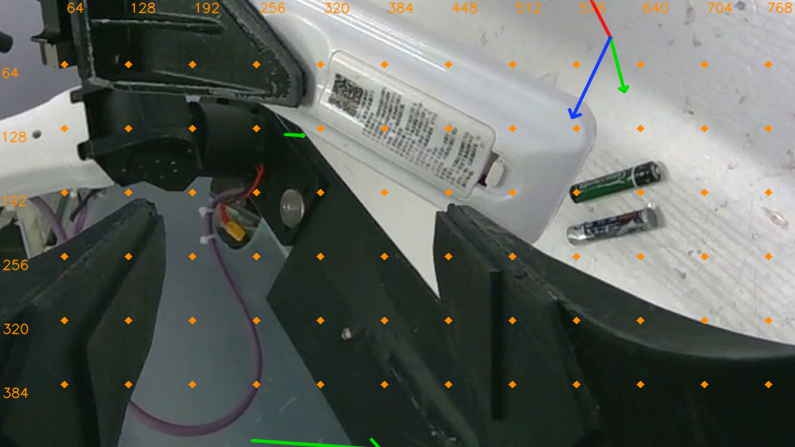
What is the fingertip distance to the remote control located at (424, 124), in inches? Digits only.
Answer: 2.1
